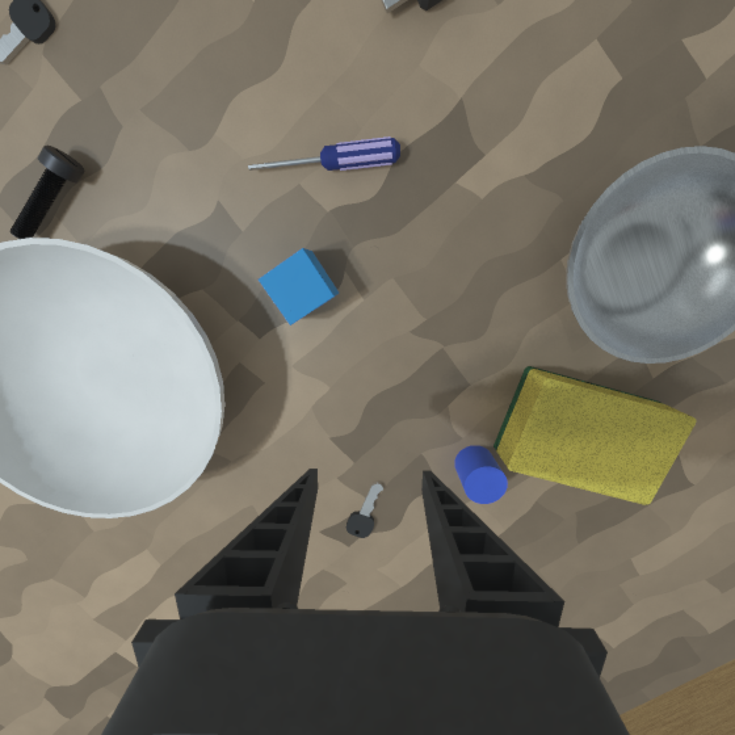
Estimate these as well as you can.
- Which of the block at (298, 285) and the bowl at (100, 382) is at the greater distance from the camera?
= bowl
- distance camera the key at (364, 515)
Measure in cm. Roughly is fine. Leave out the unit.
= 27
- Where along the depth axis is the cylinder at (481, 474), counting from the camera (cm)? Roughly is fine. Leave out the unit.
= 23
